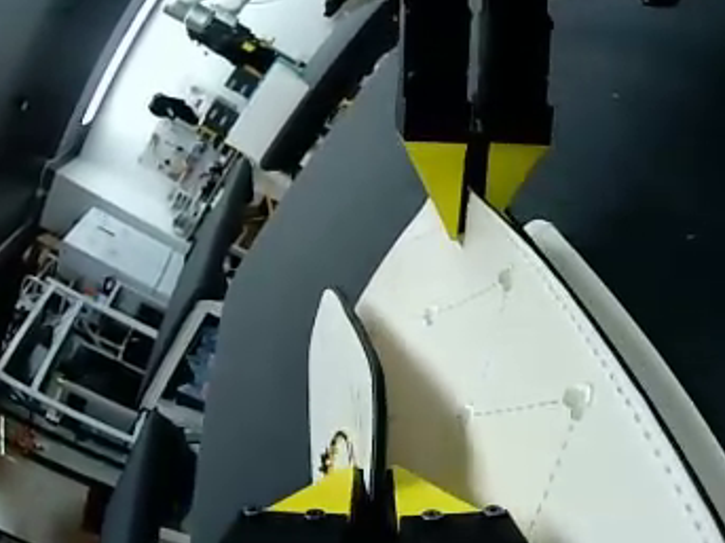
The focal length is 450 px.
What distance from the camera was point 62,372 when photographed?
2994 mm

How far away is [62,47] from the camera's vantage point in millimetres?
4102

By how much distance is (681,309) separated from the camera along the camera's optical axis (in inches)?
4.90

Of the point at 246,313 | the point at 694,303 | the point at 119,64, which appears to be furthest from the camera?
the point at 119,64

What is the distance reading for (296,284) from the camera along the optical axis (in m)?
0.485

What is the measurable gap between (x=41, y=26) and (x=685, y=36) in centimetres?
599.2

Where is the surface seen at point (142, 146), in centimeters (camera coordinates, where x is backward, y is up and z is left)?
(-533.4, 172.1, 292.8)

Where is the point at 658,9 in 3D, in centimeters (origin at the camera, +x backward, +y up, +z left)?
(-19.1, 16.4, -17.5)

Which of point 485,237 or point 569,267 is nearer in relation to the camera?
point 485,237

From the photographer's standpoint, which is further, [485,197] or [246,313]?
[246,313]

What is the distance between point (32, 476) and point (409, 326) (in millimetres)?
4815

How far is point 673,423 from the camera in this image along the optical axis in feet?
0.354

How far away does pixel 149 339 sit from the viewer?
12.094 feet

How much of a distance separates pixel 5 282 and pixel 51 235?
1.225m

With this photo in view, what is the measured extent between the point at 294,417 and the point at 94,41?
6137mm

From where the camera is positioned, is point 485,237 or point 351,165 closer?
point 485,237

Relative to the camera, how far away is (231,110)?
4.987 m

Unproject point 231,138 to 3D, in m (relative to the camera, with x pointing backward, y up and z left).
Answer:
(-1.544, 0.493, 0.477)

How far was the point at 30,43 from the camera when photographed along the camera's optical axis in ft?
12.044

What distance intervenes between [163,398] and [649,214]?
1.834 meters

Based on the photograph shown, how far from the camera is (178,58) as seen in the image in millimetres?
4840

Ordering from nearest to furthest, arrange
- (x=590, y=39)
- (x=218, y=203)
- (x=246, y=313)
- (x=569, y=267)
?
(x=569, y=267), (x=590, y=39), (x=246, y=313), (x=218, y=203)

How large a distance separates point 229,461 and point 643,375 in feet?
1.317
